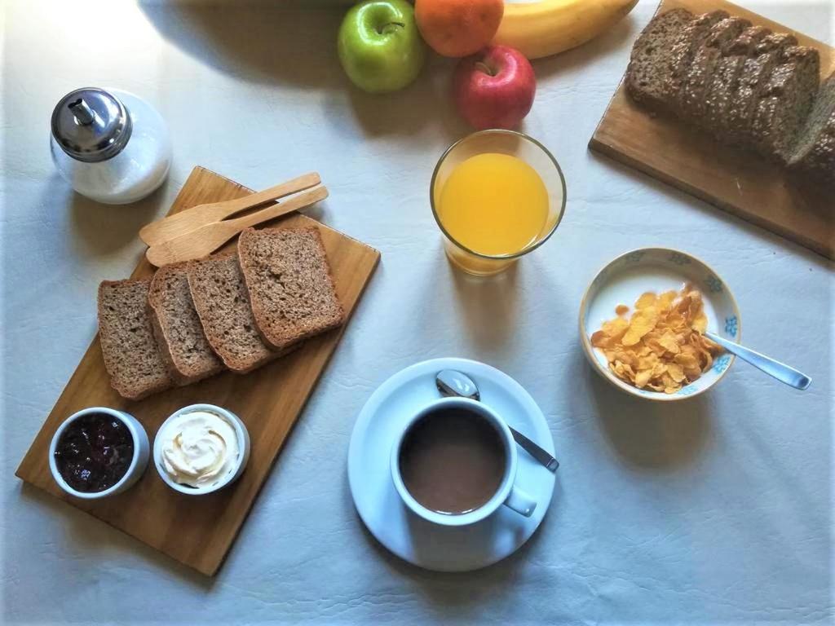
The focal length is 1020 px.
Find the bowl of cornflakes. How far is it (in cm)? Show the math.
Position in the image: (658, 324)
Edges: (586, 291), (733, 358)
Apparent size = √((733 - 586)² + (358 - 291)²) = 162 px
True size ≈ 11.7 cm
Depth = focal length · true size / apparent size = 1020 · 11.7 / 162 = 73.7 cm
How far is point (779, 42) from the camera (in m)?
0.759
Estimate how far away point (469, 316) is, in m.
0.770
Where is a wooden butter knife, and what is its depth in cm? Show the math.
Position in the image: (219, 210)
Edges: (139, 237), (318, 177)
Apparent size = √((318 - 139)² + (237 - 177)²) = 189 px
True size ≈ 14.2 cm
Depth = focal length · true size / apparent size = 1020 · 14.2 / 189 = 76.6 cm
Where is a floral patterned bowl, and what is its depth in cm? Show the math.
Position in the image: (658, 281)
Edges: (588, 288), (740, 332)
Apparent size = √((740 - 588)² + (332 - 288)²) = 158 px
True size ≈ 11.6 cm
Depth = focal length · true size / apparent size = 1020 · 11.6 / 158 = 74.9 cm
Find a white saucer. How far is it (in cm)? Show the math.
Position in the image: (390, 503)
Edges: (412, 367), (474, 568)
Apparent size = √((474 - 412)² + (568 - 367)²) = 210 px
True size ≈ 15.1 cm
Depth = focal length · true size / apparent size = 1020 · 15.1 / 210 = 73.3 cm
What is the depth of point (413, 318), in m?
0.770
